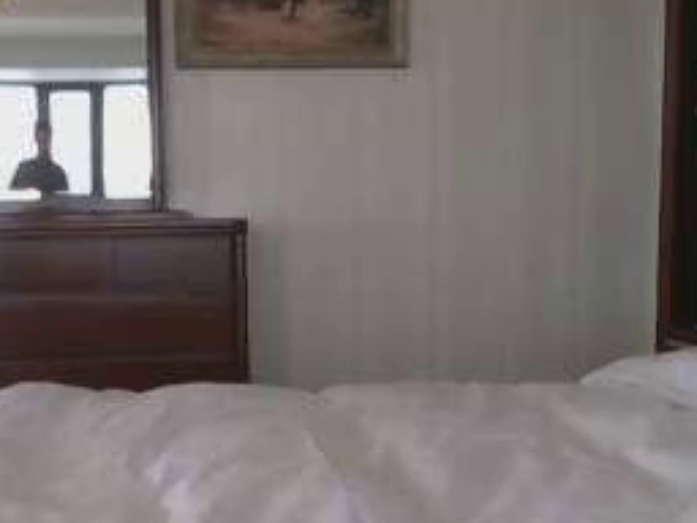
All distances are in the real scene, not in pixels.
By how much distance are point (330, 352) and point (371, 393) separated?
7.132 ft

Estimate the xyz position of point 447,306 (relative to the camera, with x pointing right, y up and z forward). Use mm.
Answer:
(356, -167, 3918)

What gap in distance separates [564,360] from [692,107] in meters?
1.000

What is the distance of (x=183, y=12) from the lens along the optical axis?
3671 millimetres

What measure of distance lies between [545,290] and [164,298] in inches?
58.50

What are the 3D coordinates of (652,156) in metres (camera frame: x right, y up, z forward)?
(1.109, 0.379, 4.045)

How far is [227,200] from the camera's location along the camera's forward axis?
3744mm

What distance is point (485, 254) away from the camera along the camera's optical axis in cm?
393.8

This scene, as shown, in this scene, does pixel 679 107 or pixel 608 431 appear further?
pixel 679 107

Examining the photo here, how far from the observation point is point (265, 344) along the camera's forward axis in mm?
3791

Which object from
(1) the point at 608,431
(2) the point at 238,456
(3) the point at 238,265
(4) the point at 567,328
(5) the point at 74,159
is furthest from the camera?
(4) the point at 567,328

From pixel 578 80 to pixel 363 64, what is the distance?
31.28 inches

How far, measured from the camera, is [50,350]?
3161mm

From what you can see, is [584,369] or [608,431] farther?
[584,369]

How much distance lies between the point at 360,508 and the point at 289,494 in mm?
84

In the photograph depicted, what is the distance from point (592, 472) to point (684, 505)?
0.138m

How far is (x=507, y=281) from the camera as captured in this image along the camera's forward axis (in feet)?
12.984

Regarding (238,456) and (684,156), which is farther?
(684,156)

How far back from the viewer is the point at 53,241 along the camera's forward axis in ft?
10.352

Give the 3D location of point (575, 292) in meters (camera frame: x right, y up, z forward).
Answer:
(0.832, -0.120, 4.009)

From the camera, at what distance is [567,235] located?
3995 millimetres

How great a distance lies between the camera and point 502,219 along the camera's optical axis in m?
3.944

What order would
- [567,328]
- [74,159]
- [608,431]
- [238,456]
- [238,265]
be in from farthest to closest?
[567,328] > [74,159] > [238,265] > [608,431] > [238,456]
